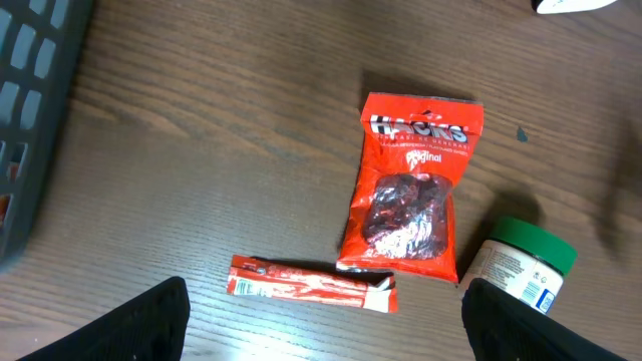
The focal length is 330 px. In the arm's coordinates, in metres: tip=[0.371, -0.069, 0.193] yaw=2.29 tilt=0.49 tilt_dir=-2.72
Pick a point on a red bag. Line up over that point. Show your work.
Red bag: pixel (422, 129)
Spot straight below the gripper: (287, 219)
Error right in the image ≈ 0.112 m
Error up in the image ≈ 0.080 m
Image right, in the arm's axes = (cos(yaw), sin(yaw)) = (cos(2.29), sin(2.29)) = (-0.659, 0.752)
Image up, in the arm's axes = (-sin(yaw), cos(yaw)) = (-0.752, -0.659)
Move = error right × image right + error up × image up = 0.112 × (-0.659, 0.752) + 0.080 × (-0.752, -0.659) = (-0.134, 0.032) m
Goal = tip + move = (0.371, -0.069) + (-0.134, 0.032) = (0.237, -0.037) m
Distance to move = √((-0.134)² + 0.032²) = 0.138 m
Lined up already (within 0.02 m)? 0.138 ≥ 0.02, so no
